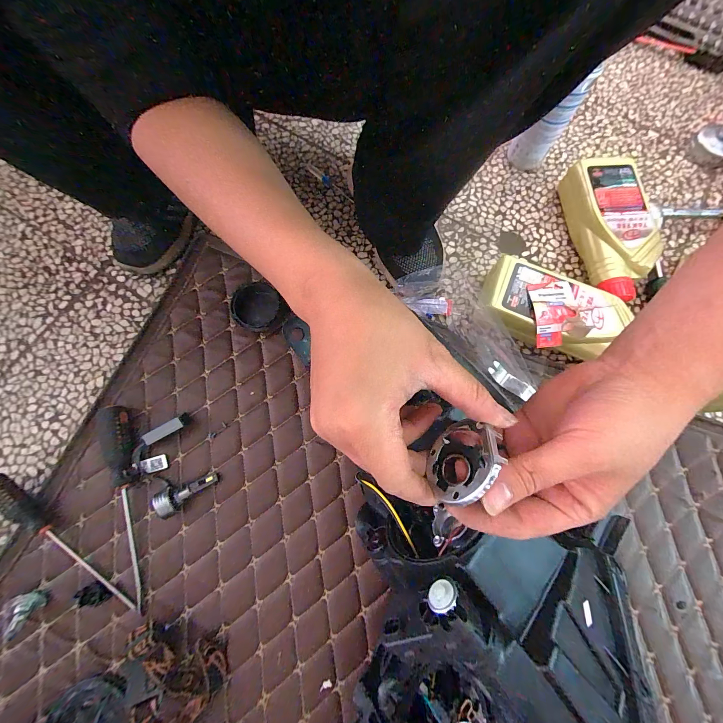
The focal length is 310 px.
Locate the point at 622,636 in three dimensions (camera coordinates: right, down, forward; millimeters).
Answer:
(216, 227, 257)

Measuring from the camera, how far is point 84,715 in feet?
1.104

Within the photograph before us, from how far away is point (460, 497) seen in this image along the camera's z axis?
16.7cm

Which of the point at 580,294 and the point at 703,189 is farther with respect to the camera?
the point at 703,189

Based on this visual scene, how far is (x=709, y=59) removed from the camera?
2.063 feet

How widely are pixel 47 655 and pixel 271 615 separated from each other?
257 mm

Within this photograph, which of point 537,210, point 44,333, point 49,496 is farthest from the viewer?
point 537,210

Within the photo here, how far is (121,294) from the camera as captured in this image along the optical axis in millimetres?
493

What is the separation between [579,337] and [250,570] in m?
0.523

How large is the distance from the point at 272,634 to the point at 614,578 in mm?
365

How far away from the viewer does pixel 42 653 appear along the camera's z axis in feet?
1.186

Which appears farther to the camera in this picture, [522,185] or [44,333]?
[522,185]

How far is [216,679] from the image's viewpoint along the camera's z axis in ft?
1.150

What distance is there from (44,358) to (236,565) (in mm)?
415

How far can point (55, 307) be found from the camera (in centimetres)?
48.4

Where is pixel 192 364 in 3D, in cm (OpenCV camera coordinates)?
(-24.8, 0.5, 45.7)

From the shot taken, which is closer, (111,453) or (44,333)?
(111,453)

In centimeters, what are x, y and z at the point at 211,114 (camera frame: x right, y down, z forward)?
(-11.8, -19.4, 24.5)

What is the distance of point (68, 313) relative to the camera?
0.483 metres

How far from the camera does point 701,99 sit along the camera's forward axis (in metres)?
0.623

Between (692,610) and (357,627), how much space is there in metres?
0.422

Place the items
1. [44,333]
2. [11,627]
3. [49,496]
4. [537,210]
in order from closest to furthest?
[11,627] → [49,496] → [44,333] → [537,210]

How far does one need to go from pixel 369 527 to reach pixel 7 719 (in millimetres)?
451
